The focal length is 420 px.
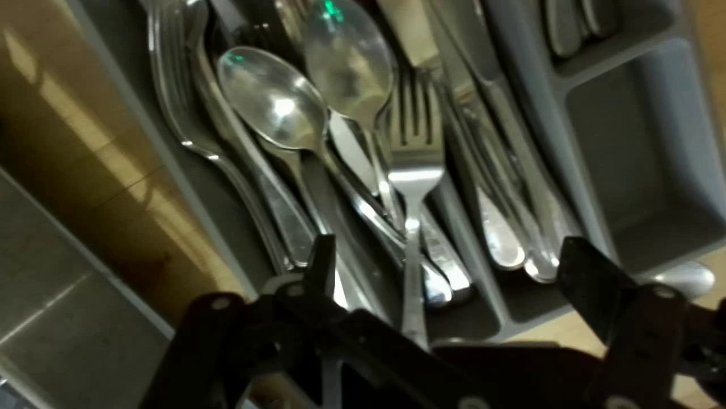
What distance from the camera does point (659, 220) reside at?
0.25 metres

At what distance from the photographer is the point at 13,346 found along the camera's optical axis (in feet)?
0.51

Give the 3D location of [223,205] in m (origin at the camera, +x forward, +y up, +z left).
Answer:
(0.232, 0.000, 0.080)

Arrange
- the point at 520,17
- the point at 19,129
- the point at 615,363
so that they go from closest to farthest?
1. the point at 615,363
2. the point at 520,17
3. the point at 19,129

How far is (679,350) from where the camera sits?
87 mm

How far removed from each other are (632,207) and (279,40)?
23.1 cm

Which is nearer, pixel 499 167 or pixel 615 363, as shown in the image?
pixel 615 363

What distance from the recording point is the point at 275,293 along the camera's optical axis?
0.11 meters

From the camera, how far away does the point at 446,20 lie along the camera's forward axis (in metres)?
0.21

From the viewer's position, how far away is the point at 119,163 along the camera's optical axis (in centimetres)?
25.2

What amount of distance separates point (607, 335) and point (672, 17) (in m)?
0.16

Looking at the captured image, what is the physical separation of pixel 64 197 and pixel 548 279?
11.58 inches

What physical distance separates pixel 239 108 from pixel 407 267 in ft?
0.40

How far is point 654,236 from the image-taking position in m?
0.25

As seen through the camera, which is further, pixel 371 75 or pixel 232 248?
pixel 232 248

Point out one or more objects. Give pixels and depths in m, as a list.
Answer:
- fork [417,165]: 0.202 m

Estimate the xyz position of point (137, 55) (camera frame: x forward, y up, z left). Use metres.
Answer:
(0.212, 0.076, 0.117)

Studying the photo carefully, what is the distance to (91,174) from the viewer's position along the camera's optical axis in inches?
9.99
